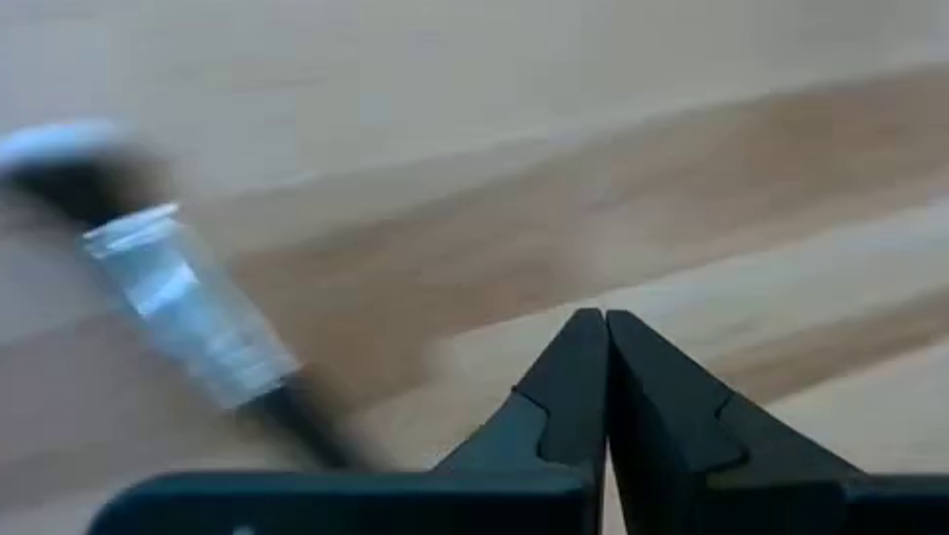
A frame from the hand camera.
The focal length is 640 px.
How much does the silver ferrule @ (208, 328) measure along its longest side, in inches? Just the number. 1.9
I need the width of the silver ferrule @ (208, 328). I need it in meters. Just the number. 0.020
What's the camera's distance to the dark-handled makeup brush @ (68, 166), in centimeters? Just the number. 13.5
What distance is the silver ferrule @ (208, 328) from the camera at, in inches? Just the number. 5.6
